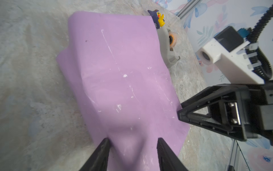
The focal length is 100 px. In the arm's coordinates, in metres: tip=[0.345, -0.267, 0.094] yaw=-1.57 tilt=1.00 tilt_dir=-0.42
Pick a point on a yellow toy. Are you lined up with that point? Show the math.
Yellow toy: at (160, 19)
Going straight down, the gripper lands at: (129, 142)
Offset right in the picture ≈ 0.149 m
Offset up in the picture ≈ 0.364 m
Picture right, in the arm's axes = (cos(yaw), sin(yaw)) = (cos(-1.57), sin(-1.57)) = (0.001, -1.000)
Picture up, in the arm's axes = (-sin(yaw), cos(yaw)) = (1.000, 0.001)
Move = offset right * picture right + offset up * picture up = 0.149 * (0.001, -1.000) + 0.364 * (1.000, 0.001) = (0.364, -0.149) m
Goal = tip + move = (0.345, -0.267) + (0.364, -0.149) = (0.709, -0.416) m
Length of the move = sqrt(0.364^2 + (-0.149)^2) = 0.393 m
Lined up (within 0.02 m)? 0.393 >= 0.02, so no
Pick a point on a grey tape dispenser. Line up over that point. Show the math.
Grey tape dispenser: at (168, 48)
Going straight down, the gripper lands at: (129, 142)
Offset right in the picture ≈ 0.163 m
Offset up in the picture ≈ 0.238 m
Picture right, in the arm's axes = (cos(yaw), sin(yaw)) = (cos(-1.57), sin(-1.57)) = (0.001, -1.000)
Picture up, in the arm's axes = (-sin(yaw), cos(yaw)) = (1.000, 0.001)
Move = offset right * picture right + offset up * picture up = 0.163 * (0.001, -1.000) + 0.238 * (1.000, 0.001) = (0.238, -0.163) m
Goal = tip + move = (0.345, -0.267) + (0.238, -0.163) = (0.583, -0.430) m
Length of the move = sqrt(0.238^2 + (-0.163)^2) = 0.288 m
Lined up before the move (within 0.02 m)? 0.288 >= 0.02, so no
